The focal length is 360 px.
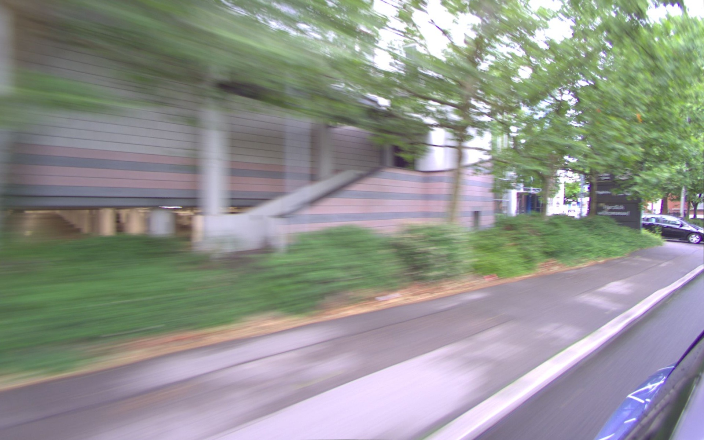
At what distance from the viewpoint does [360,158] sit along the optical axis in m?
16.7

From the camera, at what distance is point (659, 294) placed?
6802 millimetres

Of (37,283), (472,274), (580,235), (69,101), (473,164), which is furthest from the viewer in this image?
(473,164)

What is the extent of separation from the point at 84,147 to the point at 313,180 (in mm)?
7691

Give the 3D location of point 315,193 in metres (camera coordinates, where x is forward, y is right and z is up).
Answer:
(13.78, -1.20, 0.83)

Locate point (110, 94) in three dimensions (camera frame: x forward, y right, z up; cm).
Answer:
(354, -231, 114)

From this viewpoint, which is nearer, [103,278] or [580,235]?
[103,278]

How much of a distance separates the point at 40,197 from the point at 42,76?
353 inches

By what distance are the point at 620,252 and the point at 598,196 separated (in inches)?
336

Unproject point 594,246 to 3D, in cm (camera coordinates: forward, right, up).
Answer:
(1187, 808, -98)

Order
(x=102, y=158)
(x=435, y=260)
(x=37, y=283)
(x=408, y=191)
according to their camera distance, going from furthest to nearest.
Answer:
(x=408, y=191)
(x=102, y=158)
(x=435, y=260)
(x=37, y=283)

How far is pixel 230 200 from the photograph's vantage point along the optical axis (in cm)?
1288

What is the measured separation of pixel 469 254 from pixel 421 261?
199 cm

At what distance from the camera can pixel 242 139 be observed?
13.0 meters

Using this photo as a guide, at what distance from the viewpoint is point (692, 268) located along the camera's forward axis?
10.4 metres

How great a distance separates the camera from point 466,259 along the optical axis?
26.7 ft

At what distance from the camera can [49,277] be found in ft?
11.4

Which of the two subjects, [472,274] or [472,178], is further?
[472,178]

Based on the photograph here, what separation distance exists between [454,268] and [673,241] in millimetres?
19849

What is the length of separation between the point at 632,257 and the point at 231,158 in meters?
13.8

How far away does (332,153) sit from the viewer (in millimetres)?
15649

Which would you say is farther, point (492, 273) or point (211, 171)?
point (211, 171)

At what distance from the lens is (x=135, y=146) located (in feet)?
35.6
